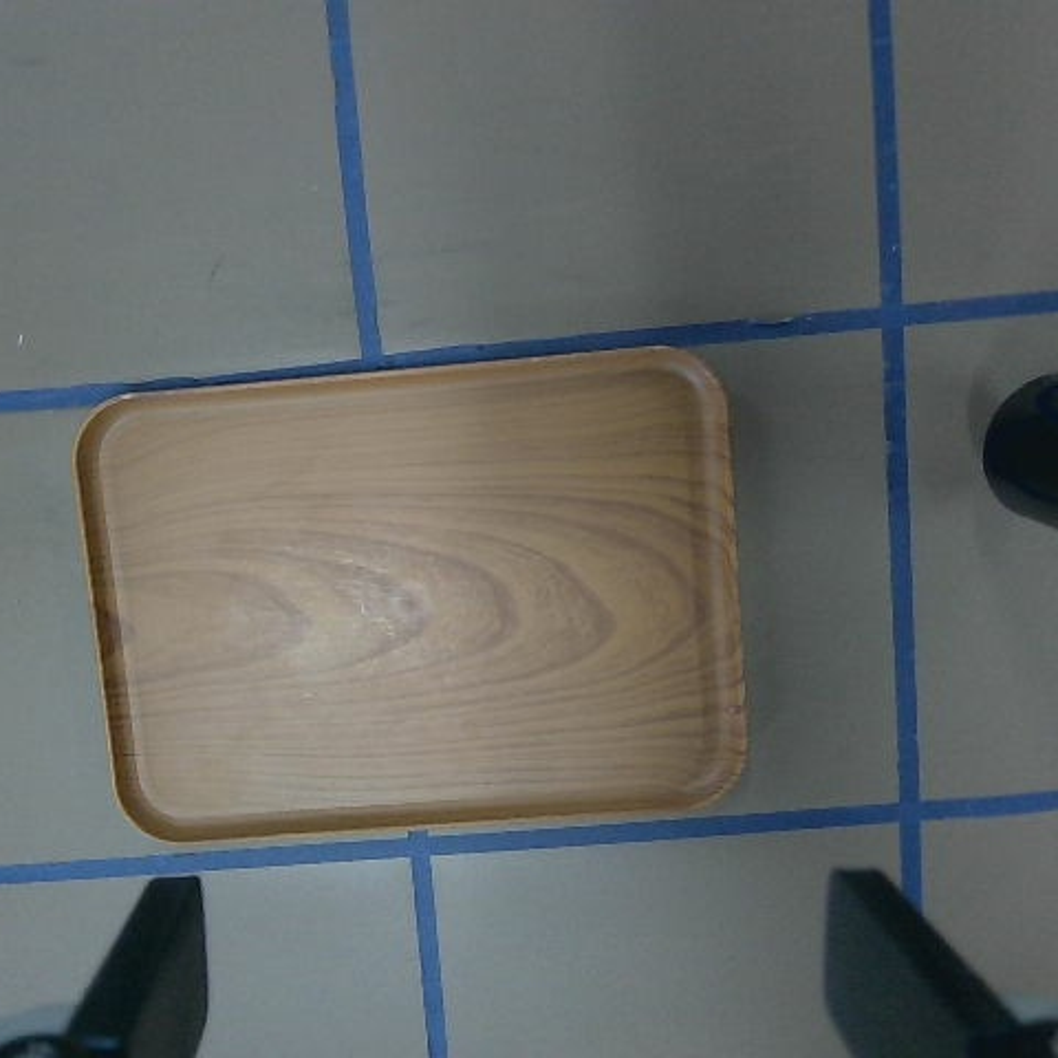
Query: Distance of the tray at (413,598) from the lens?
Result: Approximately 0.498 meters
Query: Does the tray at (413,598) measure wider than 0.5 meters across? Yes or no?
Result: No
